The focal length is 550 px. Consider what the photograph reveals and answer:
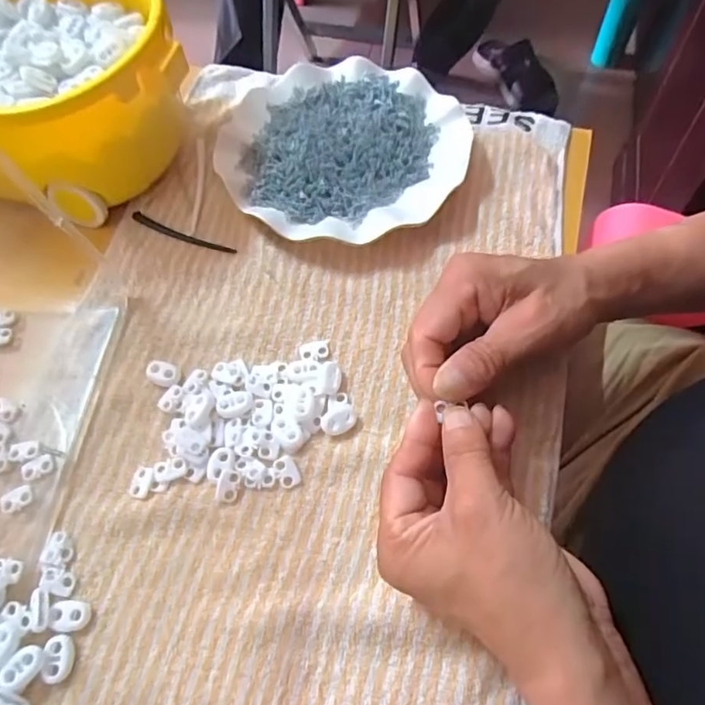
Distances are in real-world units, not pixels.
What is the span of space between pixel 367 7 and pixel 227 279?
1.450 meters

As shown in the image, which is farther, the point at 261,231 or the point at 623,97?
the point at 623,97

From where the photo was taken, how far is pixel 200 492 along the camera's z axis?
31.9 cm

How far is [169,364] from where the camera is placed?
1.174 ft

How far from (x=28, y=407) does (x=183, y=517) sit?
129mm

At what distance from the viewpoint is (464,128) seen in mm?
436

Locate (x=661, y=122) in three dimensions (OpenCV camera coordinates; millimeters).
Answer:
(473, -350, 856)

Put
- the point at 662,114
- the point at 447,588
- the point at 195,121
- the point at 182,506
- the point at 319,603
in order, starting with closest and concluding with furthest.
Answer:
the point at 447,588, the point at 319,603, the point at 182,506, the point at 195,121, the point at 662,114

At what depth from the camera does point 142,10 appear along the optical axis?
423 mm

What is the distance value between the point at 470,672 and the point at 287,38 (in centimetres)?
136.1

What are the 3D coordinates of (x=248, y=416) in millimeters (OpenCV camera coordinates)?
(-64, 40, 341)

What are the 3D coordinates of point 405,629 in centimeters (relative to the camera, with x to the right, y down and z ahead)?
(2.8, 14.2, 27.3)

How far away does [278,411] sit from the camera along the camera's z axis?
0.338m

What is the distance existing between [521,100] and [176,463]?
129.7 centimetres

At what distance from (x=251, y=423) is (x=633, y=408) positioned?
10.46 inches

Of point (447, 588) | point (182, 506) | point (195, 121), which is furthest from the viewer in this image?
point (195, 121)

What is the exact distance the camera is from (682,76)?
0.830 meters

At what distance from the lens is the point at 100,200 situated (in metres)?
0.408

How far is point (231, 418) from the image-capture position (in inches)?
13.30

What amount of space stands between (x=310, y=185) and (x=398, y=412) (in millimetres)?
185

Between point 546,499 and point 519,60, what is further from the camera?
point 519,60

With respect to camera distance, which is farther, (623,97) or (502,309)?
(623,97)

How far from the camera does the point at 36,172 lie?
0.372 metres
